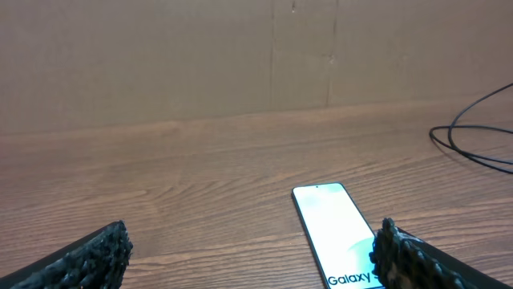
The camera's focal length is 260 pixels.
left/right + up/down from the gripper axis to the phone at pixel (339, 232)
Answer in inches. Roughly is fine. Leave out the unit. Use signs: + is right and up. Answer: (+4, -6)
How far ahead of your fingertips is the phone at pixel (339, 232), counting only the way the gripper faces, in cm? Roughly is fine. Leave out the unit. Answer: 16
